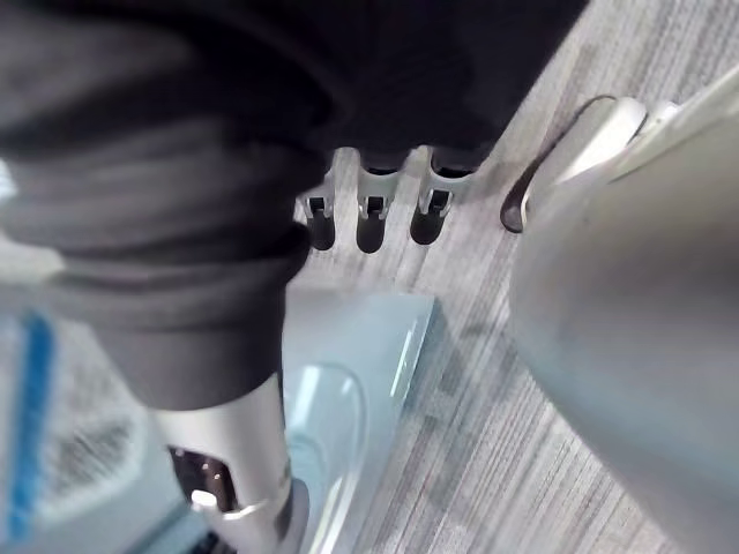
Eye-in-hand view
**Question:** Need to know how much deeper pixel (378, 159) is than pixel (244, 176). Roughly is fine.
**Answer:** about 9 centimetres

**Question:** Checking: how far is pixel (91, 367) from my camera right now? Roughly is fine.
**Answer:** about 13 centimetres

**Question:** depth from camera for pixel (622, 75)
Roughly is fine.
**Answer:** about 47 centimetres

